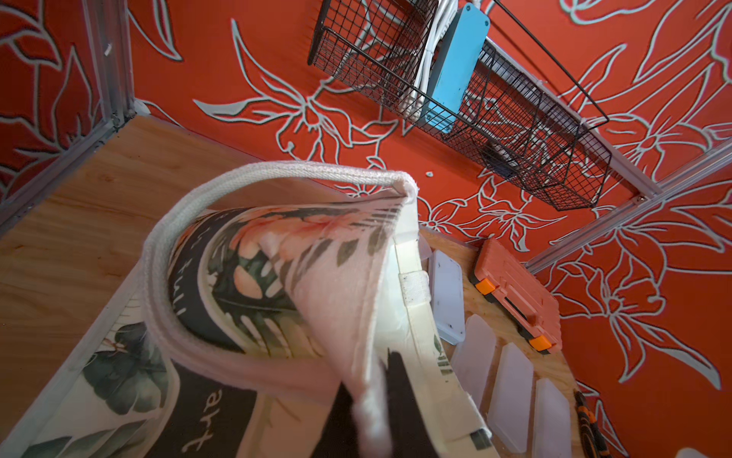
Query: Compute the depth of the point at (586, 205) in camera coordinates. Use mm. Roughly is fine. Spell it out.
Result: Four hundred ninety-three millimetres
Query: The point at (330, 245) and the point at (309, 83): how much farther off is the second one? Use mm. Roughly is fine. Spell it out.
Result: Three hundred seventy-four millimetres
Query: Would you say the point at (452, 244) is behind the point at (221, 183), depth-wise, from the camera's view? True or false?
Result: True
